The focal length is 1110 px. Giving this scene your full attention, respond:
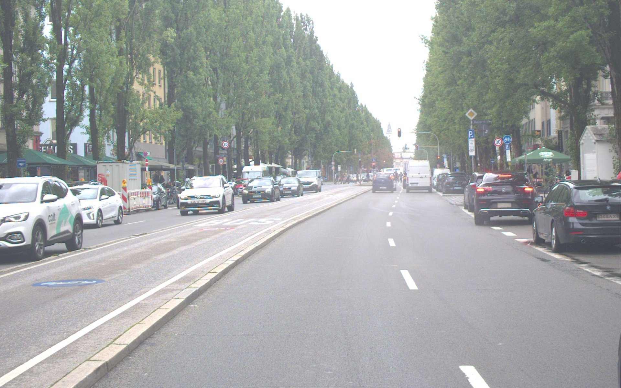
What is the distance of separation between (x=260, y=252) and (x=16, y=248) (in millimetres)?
4762

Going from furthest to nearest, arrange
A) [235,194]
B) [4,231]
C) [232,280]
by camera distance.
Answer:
[235,194], [4,231], [232,280]

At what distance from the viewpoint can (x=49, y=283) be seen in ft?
50.2

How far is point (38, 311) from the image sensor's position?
39.9 feet

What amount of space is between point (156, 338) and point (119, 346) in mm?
848

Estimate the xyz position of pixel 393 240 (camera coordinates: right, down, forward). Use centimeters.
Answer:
(193, 114, 2502)

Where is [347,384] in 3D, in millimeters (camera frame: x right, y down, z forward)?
(285, 1411, 8091)

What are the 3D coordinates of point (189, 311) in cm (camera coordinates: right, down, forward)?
(-131, 132, 1219)

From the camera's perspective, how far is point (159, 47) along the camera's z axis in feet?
244

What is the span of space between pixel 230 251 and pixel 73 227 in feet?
14.9

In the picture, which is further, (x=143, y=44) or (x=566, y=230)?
(x=143, y=44)

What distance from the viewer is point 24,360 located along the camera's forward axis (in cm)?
871

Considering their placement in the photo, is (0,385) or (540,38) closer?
(0,385)

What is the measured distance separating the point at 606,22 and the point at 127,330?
1275 inches

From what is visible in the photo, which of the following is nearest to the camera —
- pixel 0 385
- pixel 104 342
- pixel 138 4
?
pixel 0 385

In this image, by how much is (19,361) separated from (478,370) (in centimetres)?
361

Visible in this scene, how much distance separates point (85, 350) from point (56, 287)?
19.1 feet

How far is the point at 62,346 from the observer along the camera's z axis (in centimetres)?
937

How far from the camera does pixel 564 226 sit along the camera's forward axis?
71.6 ft

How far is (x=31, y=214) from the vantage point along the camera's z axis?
2147 cm

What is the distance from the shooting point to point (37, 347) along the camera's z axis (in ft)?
30.8

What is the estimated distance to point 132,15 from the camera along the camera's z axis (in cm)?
6812

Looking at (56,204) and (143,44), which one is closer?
(56,204)
